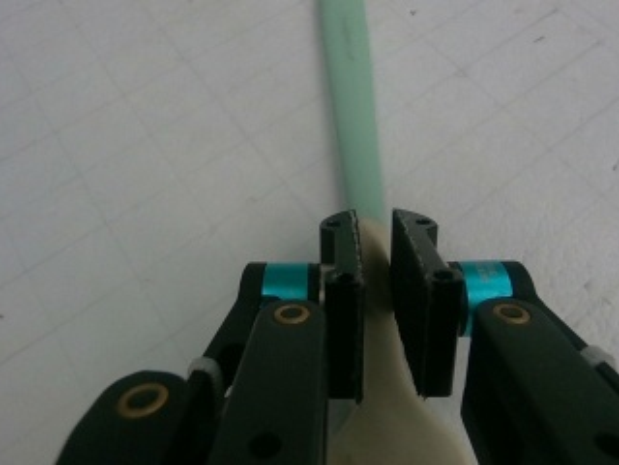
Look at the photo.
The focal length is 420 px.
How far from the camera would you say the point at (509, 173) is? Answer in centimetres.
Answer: 12 centimetres
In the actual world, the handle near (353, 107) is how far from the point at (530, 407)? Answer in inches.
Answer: 4 inches
